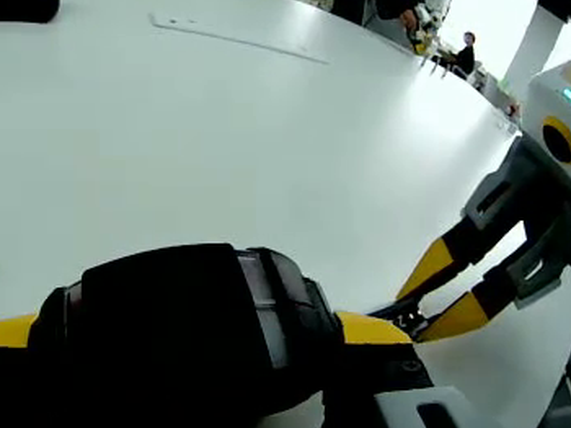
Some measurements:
how far between pixel <407, 299> and pixel <470, 209>
(Unit: meters)
0.070 metres
What's the camera's distance to pixel <470, 209> (meters)?
0.206 metres
Between pixel <304, 87> and pixel <229, 146>, which is further from where the shot was taken?
pixel <304, 87>
Distance from pixel <229, 146> to pixel <304, 87> (meters)?
0.216 metres
Let me check the distance from pixel <227, 191> to pixel <13, 139>. (Unit: meters)
0.152 metres
Pixel <13, 139> closer than 0.3 metres to the lens?
yes
Find out if pixel <407, 299> is farther than 0.44 metres from the camera
no
